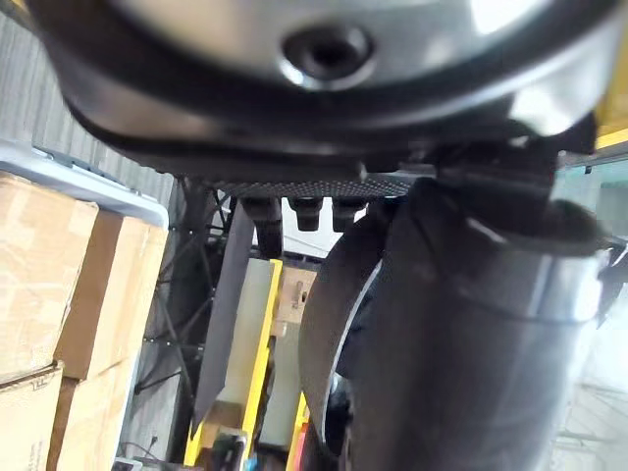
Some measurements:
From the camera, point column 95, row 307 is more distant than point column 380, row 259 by 0.264 m.
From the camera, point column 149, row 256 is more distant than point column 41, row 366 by 0.171 m.
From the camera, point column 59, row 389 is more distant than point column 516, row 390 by 0.306 m.
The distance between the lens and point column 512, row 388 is 0.051 m.
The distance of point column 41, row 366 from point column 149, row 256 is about 0.210 m.
